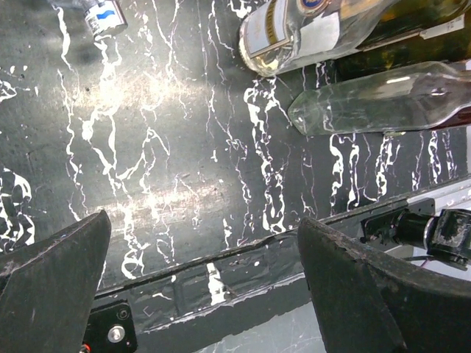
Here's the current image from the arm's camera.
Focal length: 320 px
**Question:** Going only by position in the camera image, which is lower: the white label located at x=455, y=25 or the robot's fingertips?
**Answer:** The robot's fingertips.

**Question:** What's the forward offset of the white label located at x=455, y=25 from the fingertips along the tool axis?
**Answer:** About 26.6 centimetres.

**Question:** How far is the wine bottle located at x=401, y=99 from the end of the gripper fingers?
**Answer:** About 28.1 centimetres.

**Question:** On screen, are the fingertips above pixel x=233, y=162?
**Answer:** No.

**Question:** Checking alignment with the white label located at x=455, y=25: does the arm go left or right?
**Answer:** Right.

